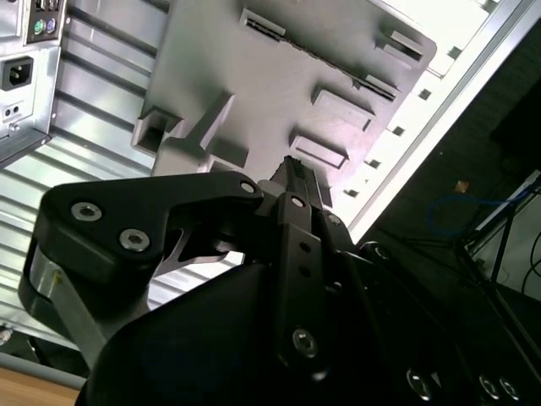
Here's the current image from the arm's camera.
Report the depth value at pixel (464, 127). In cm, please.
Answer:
roughly 112.7 centimeters
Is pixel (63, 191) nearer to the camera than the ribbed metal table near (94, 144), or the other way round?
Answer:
pixel (63, 191)
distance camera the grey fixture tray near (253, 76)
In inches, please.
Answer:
roughly 11.7 inches
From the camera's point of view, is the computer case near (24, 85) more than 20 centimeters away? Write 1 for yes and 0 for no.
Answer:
1
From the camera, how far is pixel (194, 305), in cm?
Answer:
roughly 7.1 centimeters
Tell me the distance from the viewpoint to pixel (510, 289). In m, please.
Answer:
roughly 1.369 meters
